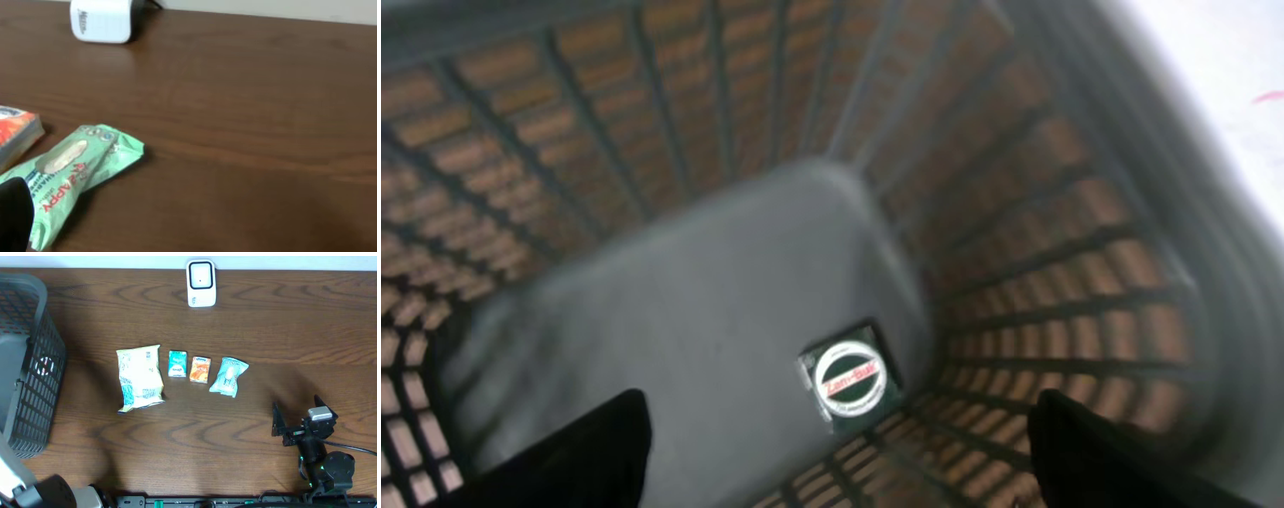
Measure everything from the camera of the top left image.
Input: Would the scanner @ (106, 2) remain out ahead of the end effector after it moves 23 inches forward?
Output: No.
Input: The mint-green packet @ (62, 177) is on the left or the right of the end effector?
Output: Left.
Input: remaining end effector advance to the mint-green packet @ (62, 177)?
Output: 5.3 inches.
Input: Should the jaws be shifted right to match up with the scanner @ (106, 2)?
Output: No.
